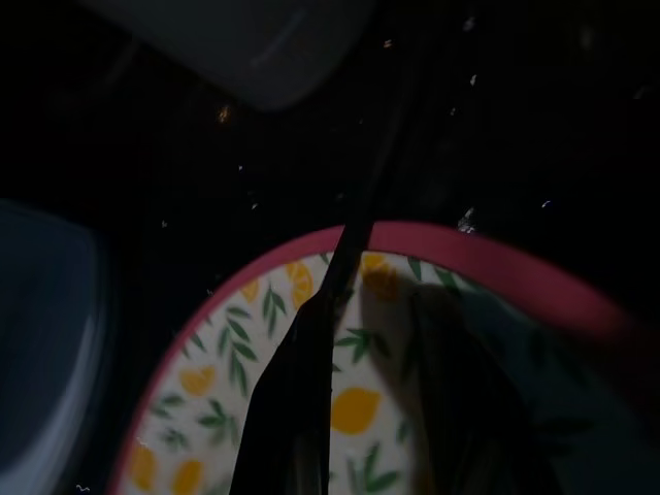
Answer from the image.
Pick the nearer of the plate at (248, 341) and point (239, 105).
Measured from the camera, the closer of the plate at (248, 341) and point (239, 105) is the plate at (248, 341).
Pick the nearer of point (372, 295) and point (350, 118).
Measured from the camera, the closer of point (372, 295) and point (350, 118) is point (372, 295).
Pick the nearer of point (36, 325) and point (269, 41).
Measured from the camera, the closer of point (36, 325) and point (269, 41) is point (269, 41).
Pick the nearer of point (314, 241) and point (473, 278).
Measured from the camera, the closer of point (314, 241) and point (473, 278) is point (473, 278).
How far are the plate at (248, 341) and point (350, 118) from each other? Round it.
The plate at (248, 341) and point (350, 118) sit about 11 centimetres from each other.
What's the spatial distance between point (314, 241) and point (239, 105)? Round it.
The actual distance between point (314, 241) and point (239, 105) is close to 15 centimetres.
